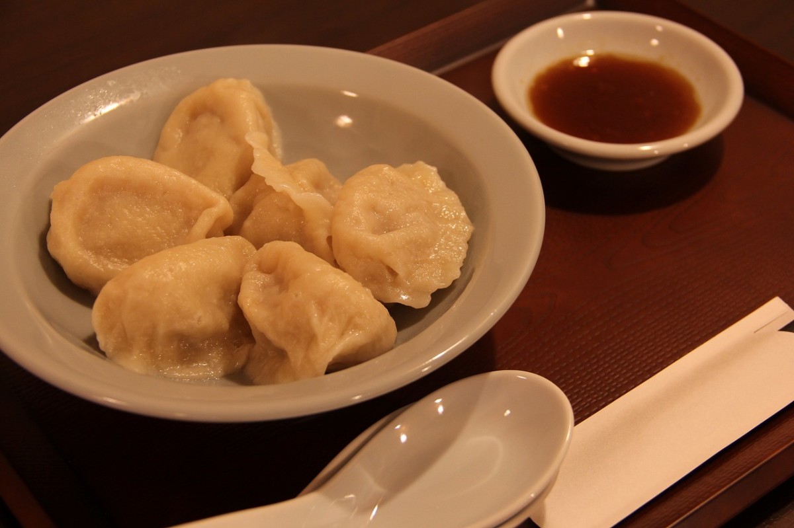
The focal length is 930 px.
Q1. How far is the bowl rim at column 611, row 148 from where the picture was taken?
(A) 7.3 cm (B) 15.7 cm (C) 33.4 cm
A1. C

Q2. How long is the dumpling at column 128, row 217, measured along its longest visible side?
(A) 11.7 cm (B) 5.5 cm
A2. B

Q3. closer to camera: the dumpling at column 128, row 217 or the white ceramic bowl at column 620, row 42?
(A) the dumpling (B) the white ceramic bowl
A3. A

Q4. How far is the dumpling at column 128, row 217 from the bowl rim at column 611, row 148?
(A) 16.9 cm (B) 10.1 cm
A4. A

